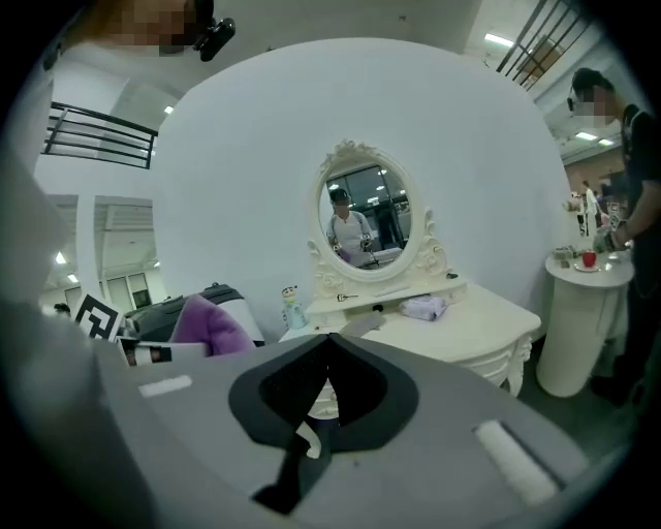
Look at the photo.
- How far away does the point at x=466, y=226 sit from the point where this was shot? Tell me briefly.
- The camera depth at the point at x=466, y=226 is 612 mm.
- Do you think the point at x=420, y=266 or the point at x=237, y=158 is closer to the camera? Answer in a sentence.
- Between the point at x=420, y=266 and the point at x=237, y=158, the one closer to the camera is the point at x=420, y=266.
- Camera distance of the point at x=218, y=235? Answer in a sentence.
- From the lens, the point at x=218, y=235 is about 907 mm away.
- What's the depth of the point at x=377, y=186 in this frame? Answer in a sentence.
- The point at x=377, y=186 appears at a camera distance of 712 mm.
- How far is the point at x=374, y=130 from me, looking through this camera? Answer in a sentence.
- Along the camera's viewing axis, the point at x=374, y=130 is 638 mm out.
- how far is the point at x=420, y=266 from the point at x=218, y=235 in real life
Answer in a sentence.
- From the point at x=218, y=235 to the point at x=420, y=266 it is 1211 mm.
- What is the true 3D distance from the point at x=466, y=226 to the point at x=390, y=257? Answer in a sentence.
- A straight line from the point at x=466, y=226 to the point at x=390, y=257 would be 413 mm long.
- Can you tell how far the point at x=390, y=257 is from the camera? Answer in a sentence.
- The range from the camera to the point at x=390, y=257 is 737 mm.
